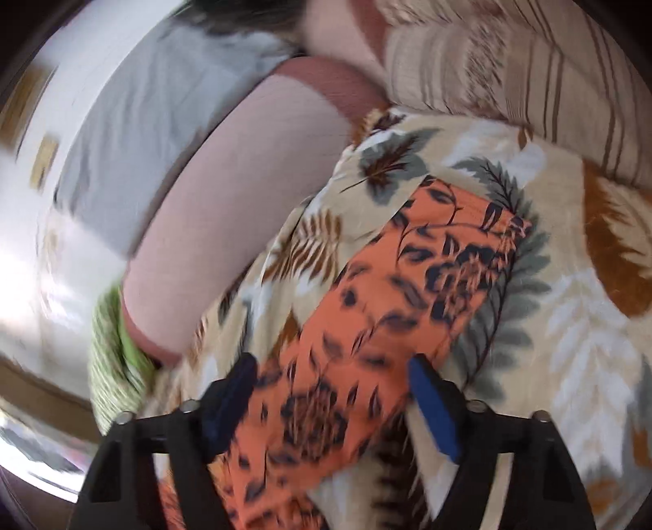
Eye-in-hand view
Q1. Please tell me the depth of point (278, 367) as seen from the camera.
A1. Roughly 9.9in

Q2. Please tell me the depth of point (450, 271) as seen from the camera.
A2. Roughly 6.9in

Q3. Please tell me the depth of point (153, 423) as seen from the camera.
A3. Roughly 2.5in

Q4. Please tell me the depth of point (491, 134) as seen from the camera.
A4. Roughly 7.6in

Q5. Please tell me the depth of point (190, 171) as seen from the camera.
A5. Roughly 15.0in

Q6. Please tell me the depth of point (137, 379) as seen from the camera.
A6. Roughly 17.5in

